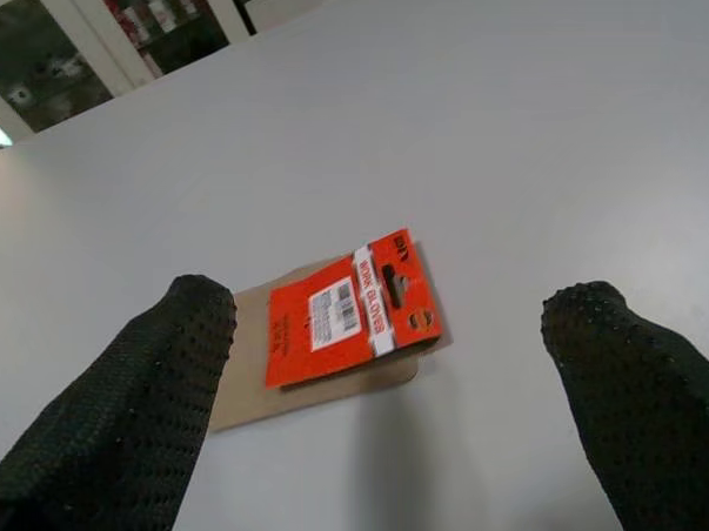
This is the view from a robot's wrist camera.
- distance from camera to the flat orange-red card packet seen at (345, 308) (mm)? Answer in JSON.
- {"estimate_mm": 191}
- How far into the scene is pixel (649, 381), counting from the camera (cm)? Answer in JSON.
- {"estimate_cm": 7.1}
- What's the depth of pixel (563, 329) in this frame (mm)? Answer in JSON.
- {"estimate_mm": 91}
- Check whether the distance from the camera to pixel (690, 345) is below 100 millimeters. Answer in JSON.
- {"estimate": true}
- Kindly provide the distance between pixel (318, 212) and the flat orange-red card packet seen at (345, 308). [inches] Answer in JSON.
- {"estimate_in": 3.1}
